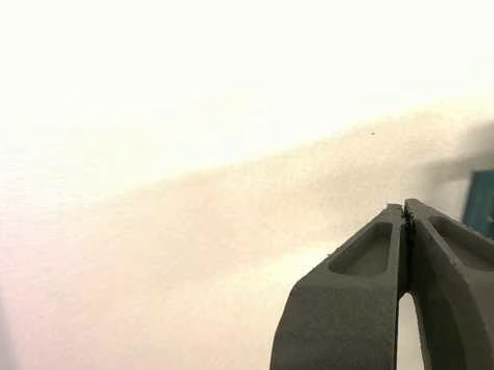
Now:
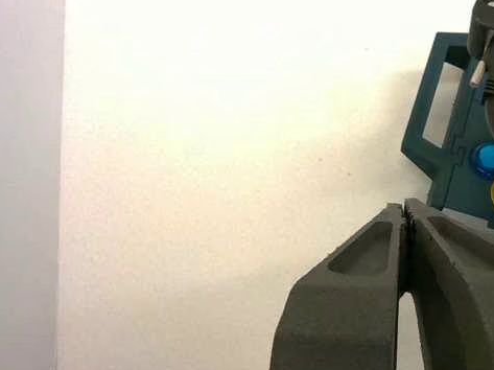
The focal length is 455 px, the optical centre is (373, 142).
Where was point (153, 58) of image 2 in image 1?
[97, 165]
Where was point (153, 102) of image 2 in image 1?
[110, 229]
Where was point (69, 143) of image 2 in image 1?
[16, 291]
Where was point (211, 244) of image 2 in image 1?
out of view
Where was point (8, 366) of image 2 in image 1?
out of view
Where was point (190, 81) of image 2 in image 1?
[152, 195]
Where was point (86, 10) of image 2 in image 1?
out of view
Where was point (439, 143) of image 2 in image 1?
hidden
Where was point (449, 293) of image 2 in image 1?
on the gripper
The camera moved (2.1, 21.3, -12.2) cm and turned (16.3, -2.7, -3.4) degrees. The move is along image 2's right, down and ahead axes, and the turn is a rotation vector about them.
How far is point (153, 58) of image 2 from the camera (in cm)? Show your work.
In image 1: (97, 165)
Lens distortion: small
Corrected for the turn = (97, 165) rotated by (-16.3, 2.7, 3.4) degrees = (108, 281)
Parallax in y = 281 − 58 = 223 px
Pixels from centre = 281 − 142 = 139 px
Depth = (focal length × move down − pixels from centre × move ahead) / parallax = (455 × 21.3 − 139 × (-12.2)) / 223 = (9691.5 − (-1695.8)) / 223 = 11387.3 / 223 = 51.1 cm
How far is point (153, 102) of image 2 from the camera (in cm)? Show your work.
In image 1: (110, 229)
Lens distortion: small
Corrected for the turn = (110, 229) rotated by (-16.3, 2.7, 3.4) degrees = (106, 353)
Parallax in y = 353 − 102 = 251 px
Pixels from centre = 353 − 142 = 211 px
Depth = (focal length × move down − pixels from centre × move ahead) / parallax = (455 × 21.3 − 211 × (-12.2)) / 251 = (9691.5 − (-2574.2)) / 251 = 12265.7 / 251 = 48.9 cm
